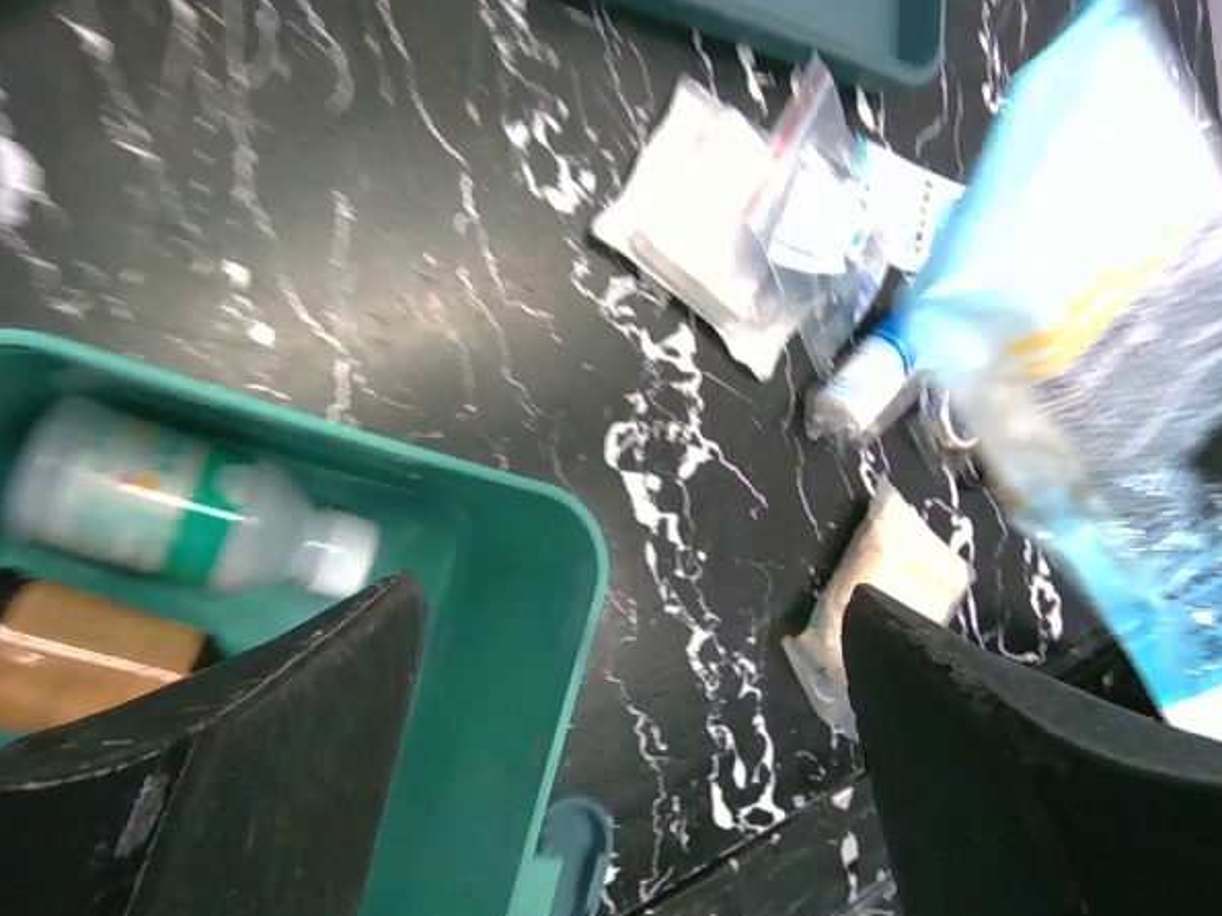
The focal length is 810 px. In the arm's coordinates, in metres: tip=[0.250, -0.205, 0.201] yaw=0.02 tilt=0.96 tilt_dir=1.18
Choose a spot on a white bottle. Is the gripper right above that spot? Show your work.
White bottle: at (116, 487)
Going straight down, the gripper lands at: (402, 533)
Error right in the picture ~ -0.091 m
Error up in the picture ~ 0.018 m
Picture right, in the arm's axes = (cos(yaw), sin(yaw)) = (cos(0.02), sin(0.02)) = (1.000, 0.020)
Picture up, in the arm's axes = (-sin(yaw), cos(yaw)) = (-0.020, 1.000)
Move = error right * picture right + error up * picture up = -0.091 * (1.000, 0.020) + 0.018 * (-0.020, 1.000) = (-0.091, 0.016) m
Target = tip + move = (0.250, -0.205) + (-0.091, 0.016) = (0.159, -0.189) m
Distance to move = sqrt((-0.091)**2 + 0.016**2) = 0.092 m
Lined up (within 0.02 m)? 0.092 >= 0.02, so no
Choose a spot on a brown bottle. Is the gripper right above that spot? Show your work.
Brown bottle: at (74, 652)
Going straight down, the gripper lands at: (402, 533)
Error right in the picture ~ -0.102 m
Error up in the picture ~ -0.029 m
Picture right, in the arm's axes = (cos(yaw), sin(yaw)) = (cos(0.02), sin(0.02)) = (1.000, 0.020)
Picture up, in the arm's axes = (-sin(yaw), cos(yaw)) = (-0.020, 1.000)
Move = error right * picture right + error up * picture up = -0.102 * (1.000, 0.020) + (-0.029) * (-0.020, 1.000) = (-0.101, -0.031) m
Target = tip + move = (0.250, -0.205) + (-0.101, -0.031) = (0.149, -0.236) m
Distance to move = sqrt((-0.101)**2 + (-0.031)**2) = 0.106 m
Lined up (within 0.02 m)? 0.106 >= 0.02, so no
